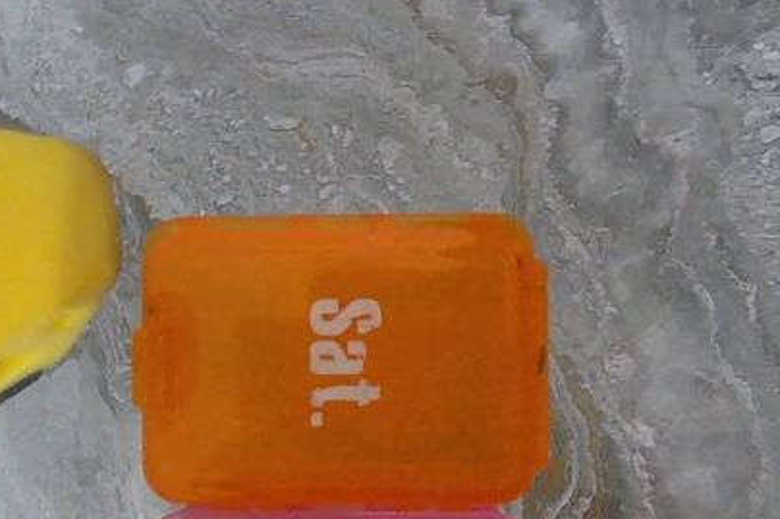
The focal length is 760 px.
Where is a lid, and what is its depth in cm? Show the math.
Location: (329, 361)
Edge pixels: (134, 360), (545, 360)
Size in the image = 545 - 134 = 411 px
True size ~ 4.0 cm
Distance = focal length * true size / size in the image = 760 * 4.0 / 411 = 7.4 cm
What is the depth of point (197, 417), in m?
0.07
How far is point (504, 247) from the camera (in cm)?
7.2
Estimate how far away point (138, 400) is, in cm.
7.6
